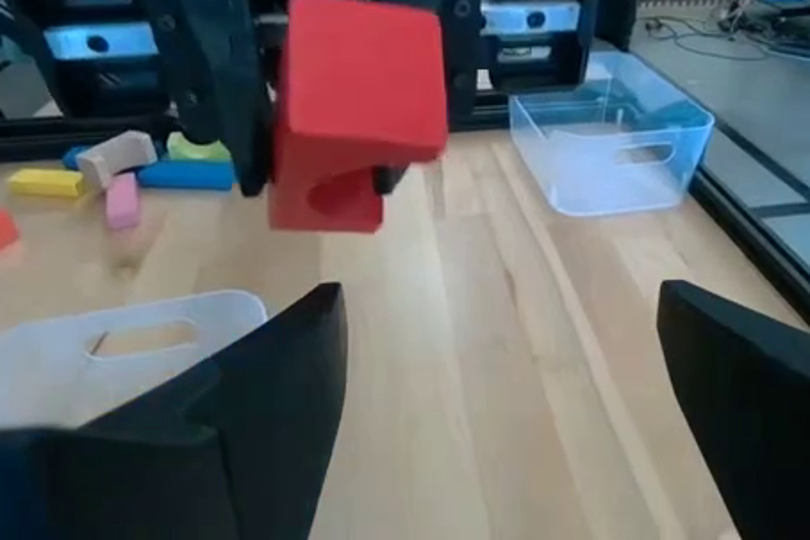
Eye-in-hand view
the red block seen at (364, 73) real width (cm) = 3.0
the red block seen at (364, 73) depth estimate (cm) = 10.7
